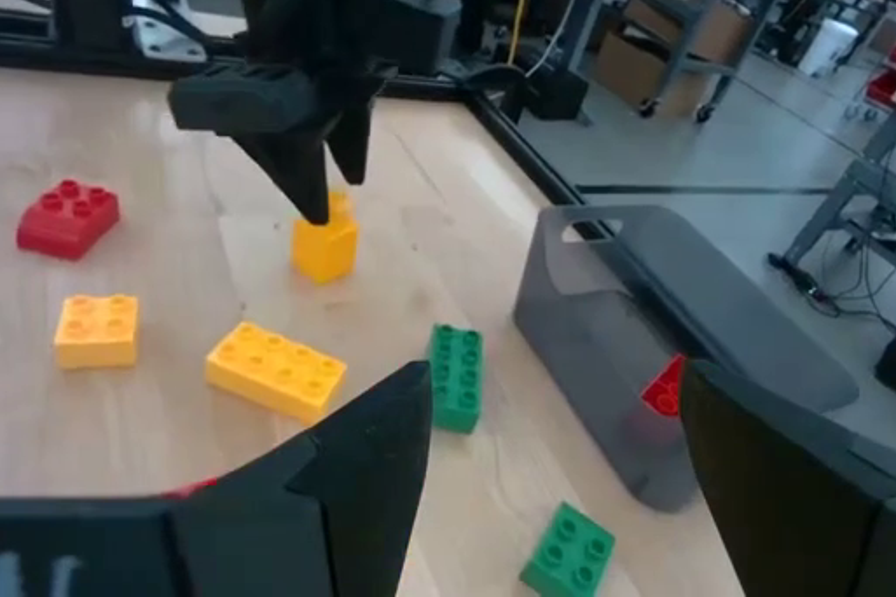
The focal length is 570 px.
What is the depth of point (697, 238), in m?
0.413
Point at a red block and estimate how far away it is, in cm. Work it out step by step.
Position in the image: (67, 220)
Edges: (35, 250), (100, 189)
Apparent size = √((100 − 35)² + (250 − 189)²) = 89 px
Real size ≈ 4.9 cm
Distance = focal length × real size ÷ apparent size = 570 × 4.9 ÷ 89 = 31.4 cm
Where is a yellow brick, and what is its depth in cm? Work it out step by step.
Position in the image: (261, 367)
Edges: (217, 347), (331, 394)
Apparent size = √((331 − 217)² + (394 − 347)²) = 123 px
Real size ≈ 6.3 cm
Distance = focal length × real size ÷ apparent size = 570 × 6.3 ÷ 123 = 29.2 cm
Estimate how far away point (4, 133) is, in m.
0.383
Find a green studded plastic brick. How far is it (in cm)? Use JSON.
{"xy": [454, 351], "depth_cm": 33.7}
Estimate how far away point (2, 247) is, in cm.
31.5
